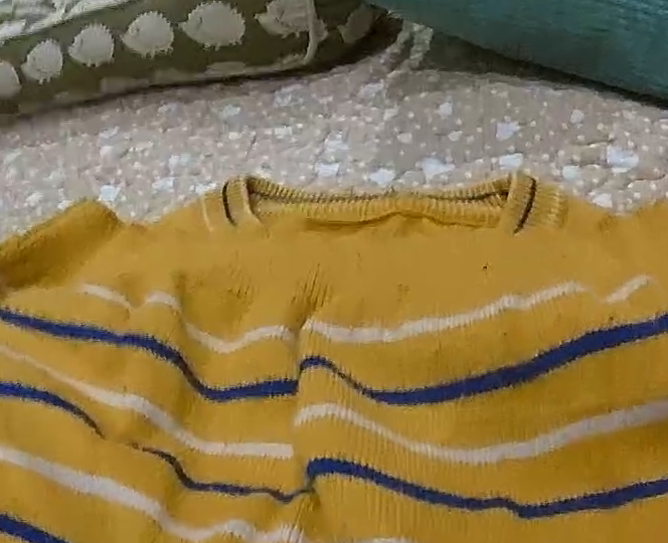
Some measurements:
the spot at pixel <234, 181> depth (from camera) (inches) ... 12
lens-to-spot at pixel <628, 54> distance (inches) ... 12
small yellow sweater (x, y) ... <432, 469>
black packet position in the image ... Can't see any black packet
